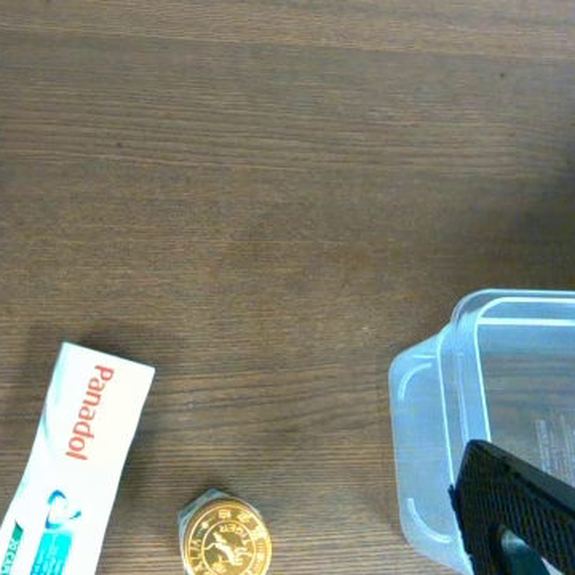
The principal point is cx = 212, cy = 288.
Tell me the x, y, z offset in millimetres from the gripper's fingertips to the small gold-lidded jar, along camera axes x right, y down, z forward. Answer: (5, 72, 134)
